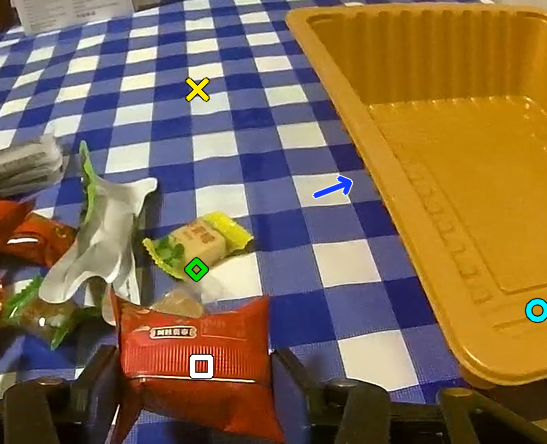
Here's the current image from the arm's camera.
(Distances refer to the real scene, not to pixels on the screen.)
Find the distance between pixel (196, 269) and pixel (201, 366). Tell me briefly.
Somewhere around 11.4 cm.

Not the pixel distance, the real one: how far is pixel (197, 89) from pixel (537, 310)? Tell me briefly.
Estimated: 28.3 cm.

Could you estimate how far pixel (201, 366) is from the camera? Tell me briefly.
It's about 12.8 cm away.

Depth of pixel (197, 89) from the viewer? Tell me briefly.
38.4 cm, roughly.

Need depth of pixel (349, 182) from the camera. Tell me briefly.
29.2 cm or so.

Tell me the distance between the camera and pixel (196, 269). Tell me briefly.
Around 24.0 cm.

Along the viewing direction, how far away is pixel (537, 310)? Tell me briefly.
I'd estimate 21.8 cm.

